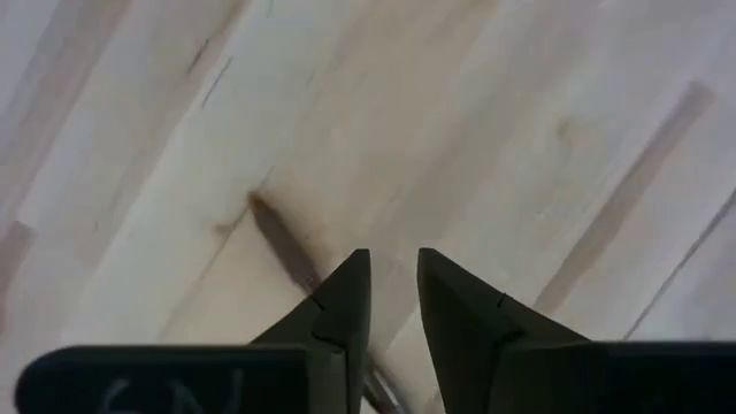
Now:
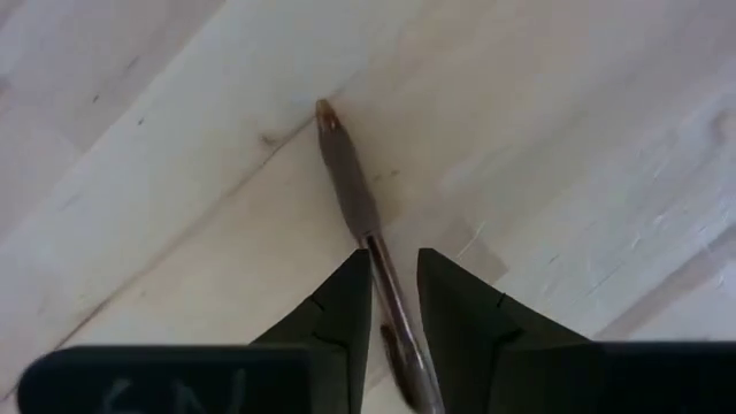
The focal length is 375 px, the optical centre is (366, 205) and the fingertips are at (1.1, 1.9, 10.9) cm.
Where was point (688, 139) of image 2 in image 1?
[544, 147]
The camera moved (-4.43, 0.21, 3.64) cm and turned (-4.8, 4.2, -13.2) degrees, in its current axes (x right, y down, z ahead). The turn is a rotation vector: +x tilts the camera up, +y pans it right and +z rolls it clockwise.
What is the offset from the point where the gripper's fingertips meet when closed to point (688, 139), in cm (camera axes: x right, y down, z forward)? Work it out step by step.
Same point in image 1: (544, 147)
Lens distortion: small
Without the rotation = (544, 147) rotated by (4.8, -4.2, 13.2) degrees = (525, 156)
Disparity in x = 525 - 688 = -163 px
Pixels from centre = 525 - 366 = 159 px
Depth = (focal length · move right - pixels from centre · move ahead) / disparity = (375 · (-4.43) - 159 · 3.64) / (-163) = (-1661.25 - 578.76) / (-163) = -2240.01 / (-163) = 13.7 cm
Right of the camera = (x - centre x) · depth / focal length = (688 - 366) · 13.7 / 375 = 11.8 cm
Down from the camera = (y - centre y) · depth / focal length = (139 - 205) · 13.7 / 375 = -2.4 cm
Offset = (right, down, depth) - fingertips = (11.8, -2.4, 13.7) - (1.1, 1.9, 10.9) = (10.7, -4.3, 2.8) cm
Between the fingers? no
